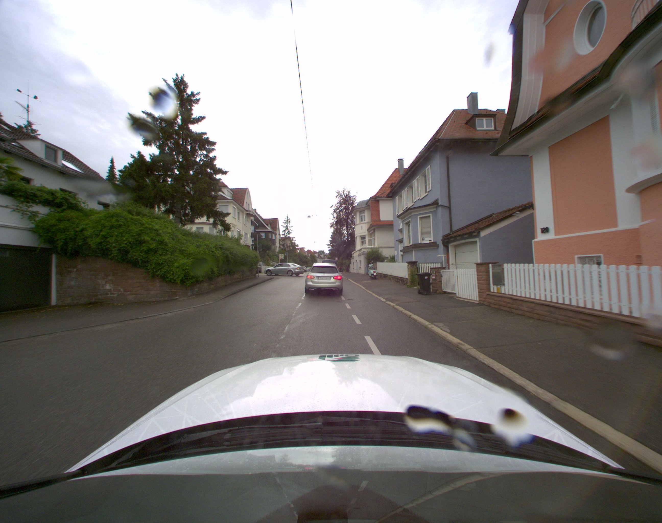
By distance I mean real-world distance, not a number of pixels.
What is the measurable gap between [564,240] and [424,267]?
6.98m

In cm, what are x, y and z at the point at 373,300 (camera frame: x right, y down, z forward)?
(148, 156, 965)

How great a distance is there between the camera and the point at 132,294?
10576 mm

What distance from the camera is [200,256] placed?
37.9 feet

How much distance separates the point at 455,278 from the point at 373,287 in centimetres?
559

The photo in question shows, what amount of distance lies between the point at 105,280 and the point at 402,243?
728 inches

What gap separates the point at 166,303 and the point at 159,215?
612 centimetres

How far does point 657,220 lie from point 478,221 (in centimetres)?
983

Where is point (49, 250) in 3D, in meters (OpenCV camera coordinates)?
(-11.87, -0.40, 10.28)

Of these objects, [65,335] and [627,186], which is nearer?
[627,186]

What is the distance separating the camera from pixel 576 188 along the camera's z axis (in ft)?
21.7

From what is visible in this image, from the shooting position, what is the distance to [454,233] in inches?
544

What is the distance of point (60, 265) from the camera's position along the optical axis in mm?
10420

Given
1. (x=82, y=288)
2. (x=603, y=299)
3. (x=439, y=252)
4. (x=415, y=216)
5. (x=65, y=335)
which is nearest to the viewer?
(x=603, y=299)

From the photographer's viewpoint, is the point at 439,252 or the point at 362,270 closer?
the point at 439,252

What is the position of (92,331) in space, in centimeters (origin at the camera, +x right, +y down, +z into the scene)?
(-545, 159, 554)

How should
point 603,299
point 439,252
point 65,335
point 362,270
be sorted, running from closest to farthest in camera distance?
1. point 603,299
2. point 65,335
3. point 439,252
4. point 362,270

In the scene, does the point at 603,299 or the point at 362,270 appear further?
the point at 362,270

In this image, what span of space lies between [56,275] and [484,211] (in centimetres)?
2071

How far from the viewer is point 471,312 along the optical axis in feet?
21.4

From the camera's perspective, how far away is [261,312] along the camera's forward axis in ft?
24.2

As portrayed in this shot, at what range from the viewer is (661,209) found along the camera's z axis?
14.5ft

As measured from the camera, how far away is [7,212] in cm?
897
